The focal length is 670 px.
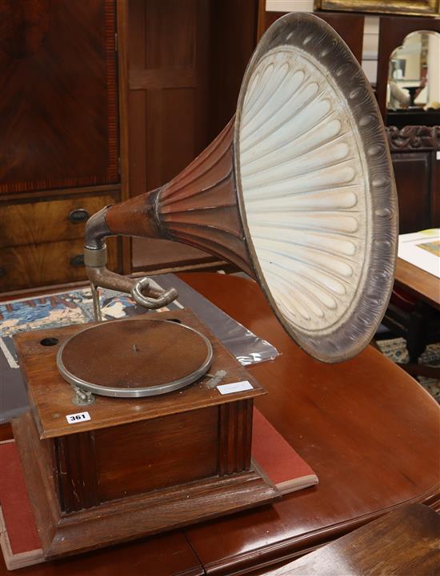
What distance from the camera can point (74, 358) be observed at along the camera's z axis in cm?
117

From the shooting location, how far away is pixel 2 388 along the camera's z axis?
1.48 meters

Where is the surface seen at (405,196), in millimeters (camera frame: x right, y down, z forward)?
(877, -435, 3189)

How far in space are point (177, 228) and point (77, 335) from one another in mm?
287

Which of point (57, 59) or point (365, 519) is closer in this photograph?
point (365, 519)

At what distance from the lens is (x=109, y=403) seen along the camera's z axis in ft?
3.54

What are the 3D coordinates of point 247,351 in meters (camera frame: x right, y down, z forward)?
(0.07, 0.16, 1.70)

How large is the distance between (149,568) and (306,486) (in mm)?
335

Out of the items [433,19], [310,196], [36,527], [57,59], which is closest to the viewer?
[36,527]

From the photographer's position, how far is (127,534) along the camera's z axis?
1.06m

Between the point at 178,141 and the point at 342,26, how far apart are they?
4.20 ft

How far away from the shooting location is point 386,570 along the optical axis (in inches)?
35.1

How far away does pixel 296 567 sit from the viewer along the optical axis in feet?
2.93

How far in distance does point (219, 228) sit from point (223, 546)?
51 centimetres

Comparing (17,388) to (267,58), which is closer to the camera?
(267,58)

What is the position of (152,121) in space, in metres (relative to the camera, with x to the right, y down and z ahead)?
(-0.44, -1.10, 4.42)

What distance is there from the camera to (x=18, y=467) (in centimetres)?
125

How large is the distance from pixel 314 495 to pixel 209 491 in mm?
195

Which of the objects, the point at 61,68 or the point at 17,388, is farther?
the point at 61,68

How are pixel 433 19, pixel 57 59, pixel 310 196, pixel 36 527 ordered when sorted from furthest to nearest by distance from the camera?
pixel 433 19 > pixel 57 59 > pixel 310 196 > pixel 36 527

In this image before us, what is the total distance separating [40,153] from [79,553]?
239 centimetres

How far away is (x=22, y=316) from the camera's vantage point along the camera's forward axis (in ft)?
6.04

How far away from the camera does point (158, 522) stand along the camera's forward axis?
109cm
